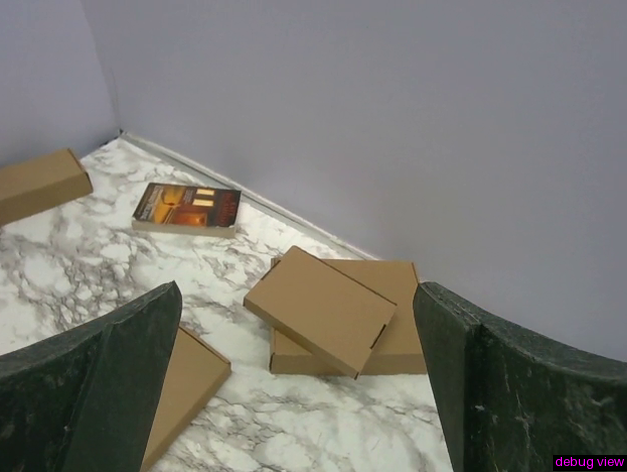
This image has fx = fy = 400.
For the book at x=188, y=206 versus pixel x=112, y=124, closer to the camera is the book at x=188, y=206.
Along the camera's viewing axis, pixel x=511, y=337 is 9.0 centimetres out.
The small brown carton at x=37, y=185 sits 74.9 centimetres from the camera.
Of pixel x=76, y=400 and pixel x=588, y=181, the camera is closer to pixel x=76, y=400.
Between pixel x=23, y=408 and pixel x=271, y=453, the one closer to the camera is pixel x=23, y=408.
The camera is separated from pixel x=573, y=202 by 54.8 centimetres.
